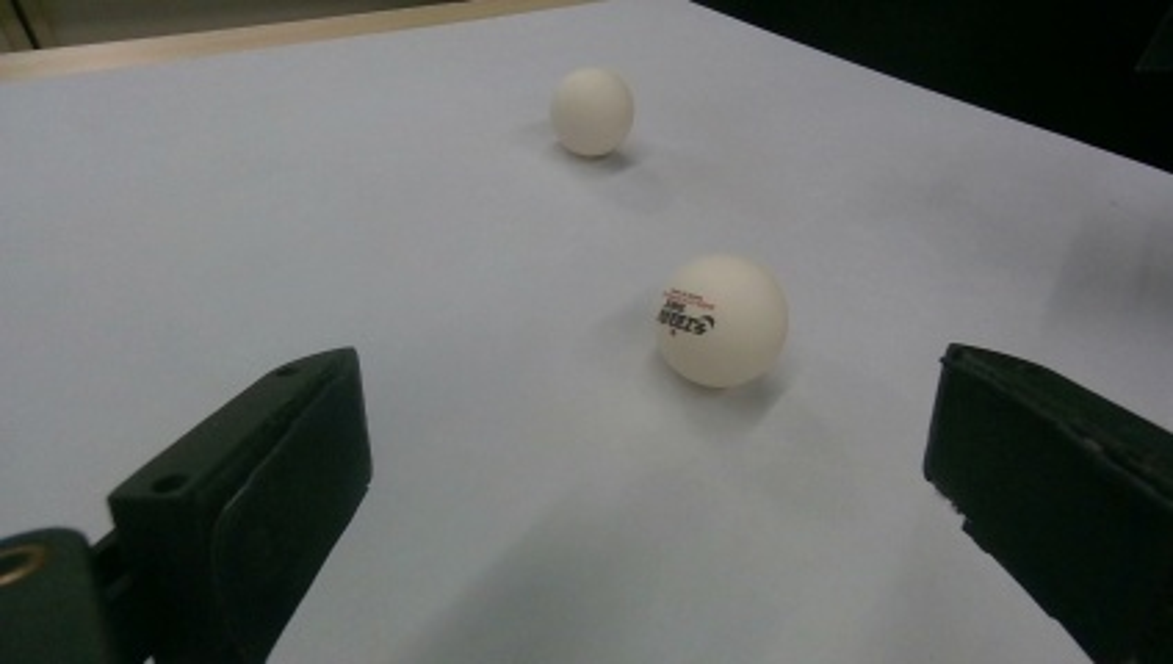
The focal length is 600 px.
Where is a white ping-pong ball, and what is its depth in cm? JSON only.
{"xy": [723, 316], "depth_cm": 16.5}
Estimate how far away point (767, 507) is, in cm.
16.1
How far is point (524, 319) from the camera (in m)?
0.203
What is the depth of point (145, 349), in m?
0.173
